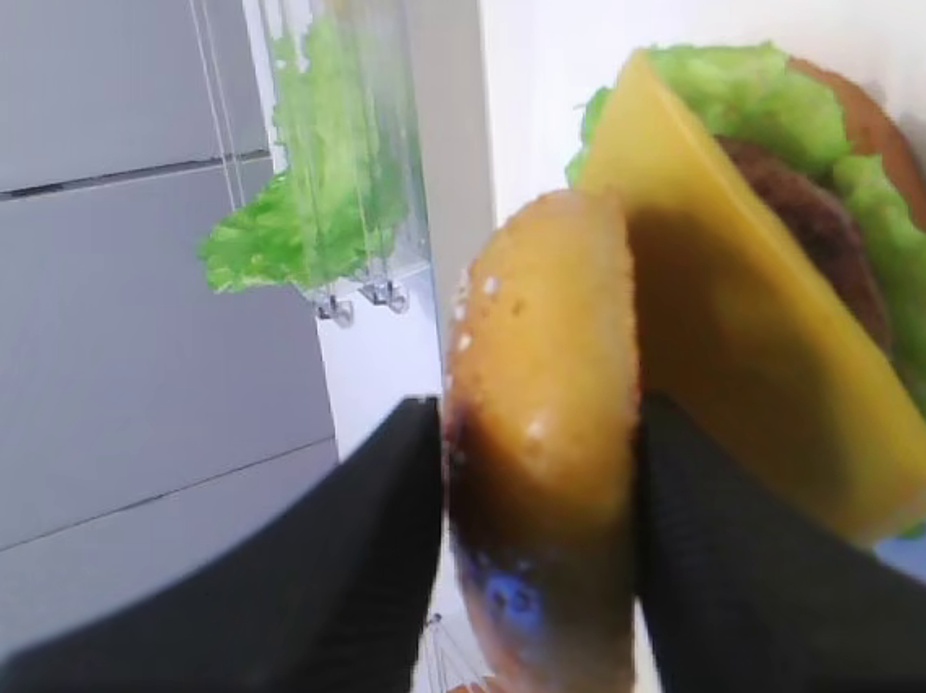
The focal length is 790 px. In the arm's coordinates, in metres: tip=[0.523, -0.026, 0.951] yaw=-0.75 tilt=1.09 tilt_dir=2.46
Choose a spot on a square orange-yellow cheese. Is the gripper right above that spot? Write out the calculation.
Square orange-yellow cheese: pixel (749, 352)
Spot straight below the gripper: (757, 405)
Gap right in the picture ≈ -0.003 m
Gap up in the picture ≈ 0.009 m
Picture right, in the arm's axes = (cos(yaw), sin(yaw)) = (cos(-0.75), sin(-0.75)) = (0.732, -0.682)
Picture up, in the arm's axes = (-sin(yaw), cos(yaw)) = (0.682, 0.732)
Move = gap right × picture right + gap up × picture up = -0.003 × (0.732, -0.682) + 0.009 × (0.682, 0.732) = (0.004, 0.009) m
New position = tip + move = (0.523, -0.026) + (0.004, 0.009) = (0.527, -0.017) m
Distance to move = √(0.004² + 0.009²) = 0.010 m
Lined up (within 0.02 m)? 0.010 < 0.02, so yes
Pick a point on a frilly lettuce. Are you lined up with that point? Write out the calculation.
Frilly lettuce: pixel (912, 269)
Spot straight below the gripper: (757, 405)
Gap right in the picture ≈ 0.005 m
Gap up in the picture ≈ 0.022 m
Picture right, in the arm's axes = (cos(yaw), sin(yaw)) = (cos(-0.75), sin(-0.75)) = (0.732, -0.682)
Picture up, in the arm's axes = (-sin(yaw), cos(yaw)) = (0.682, 0.732)
Move = gap right × picture right + gap up × picture up = 0.005 × (0.732, -0.682) + 0.022 × (0.682, 0.732) = (0.019, 0.013) m
New position = tip + move = (0.523, -0.026) + (0.019, 0.013) = (0.542, -0.013) m
Distance to move = √(0.019² + 0.013²) = 0.023 m
Lined up (within 0.02 m)? 0.023 ≥ 0.02, so no
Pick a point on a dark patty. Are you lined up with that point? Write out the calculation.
Dark patty: pixel (806, 222)
Spot straight below the gripper: (757, 405)
Gap right in the picture ≈ -0.005 m (measured in the arm's xy plane; from this camera angle, the point appears right of the landing spot)
Gap up in the picture ≈ 0.031 m
Picture right, in the arm's axes = (cos(yaw), sin(yaw)) = (cos(-0.75), sin(-0.75)) = (0.732, -0.682)
Picture up, in the arm's axes = (-sin(yaw), cos(yaw)) = (0.682, 0.732)
Move = gap right × picture right + gap up × picture up = -0.005 × (0.732, -0.682) + 0.031 × (0.682, 0.732) = (0.017, 0.026) m
New position = tip + move = (0.523, -0.026) + (0.017, 0.026) = (0.540, 0.000) m
Distance to move = √(0.017² + 0.026²) = 0.031 m
Lined up (within 0.02 m)? 0.031 ≥ 0.02, so no
